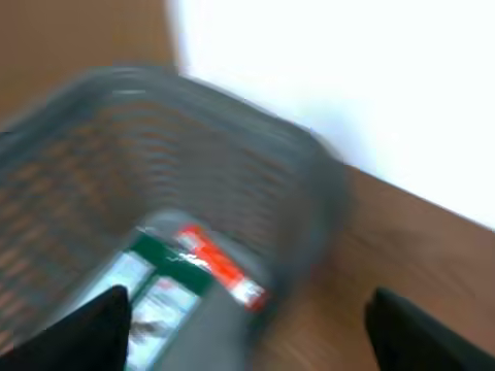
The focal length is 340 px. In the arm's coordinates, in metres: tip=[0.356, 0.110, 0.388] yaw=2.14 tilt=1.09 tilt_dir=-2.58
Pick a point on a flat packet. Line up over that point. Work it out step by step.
Flat packet: pixel (185, 270)
Where the gripper would land: below the picture
Error right in the picture ≈ -0.080 m
Error up in the picture ≈ 0.157 m
Picture right, in the arm's axes = (cos(yaw), sin(yaw)) = (cos(2.14), sin(2.14)) = (-0.539, 0.842)
Picture up, in the arm's axes = (-sin(yaw), cos(yaw)) = (-0.842, -0.539)
Move = error right × picture right + error up × picture up = -0.080 × (-0.539, 0.842) + 0.157 × (-0.842, -0.539) = (-0.089, -0.152) m
New position = tip + move = (0.356, 0.110) + (-0.089, -0.152) = (0.267, -0.042) m
Distance to move = √((-0.089)² + (-0.152)²) = 0.176 m
Lined up before moving (within 0.02 m)? 0.176 ≥ 0.02, so no
